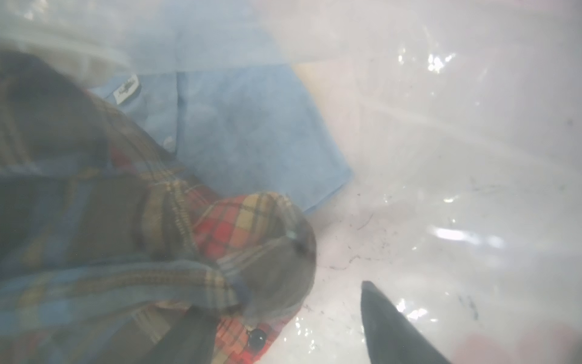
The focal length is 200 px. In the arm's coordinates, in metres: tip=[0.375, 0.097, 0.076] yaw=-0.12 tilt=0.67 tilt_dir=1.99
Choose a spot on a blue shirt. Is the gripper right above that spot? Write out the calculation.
Blue shirt: at (252, 126)
Where the gripper would land: (320, 260)
Error right in the picture ≈ -0.054 m
Error up in the picture ≈ 0.099 m
Picture right, in the arm's axes = (cos(yaw), sin(yaw)) = (cos(-0.12), sin(-0.12)) = (0.993, -0.120)
Picture up, in the arm's axes = (-sin(yaw), cos(yaw)) = (0.120, 0.993)
Move = error right · picture right + error up · picture up = -0.054 · (0.993, -0.120) + 0.099 · (0.120, 0.993) = (-0.042, 0.105) m
Target = tip + move = (0.375, 0.097) + (-0.042, 0.105) = (0.333, 0.202) m
Length of the move = √((-0.042)² + 0.105²) = 0.113 m
Lined up (within 0.02 m)? 0.113 ≥ 0.02, so no
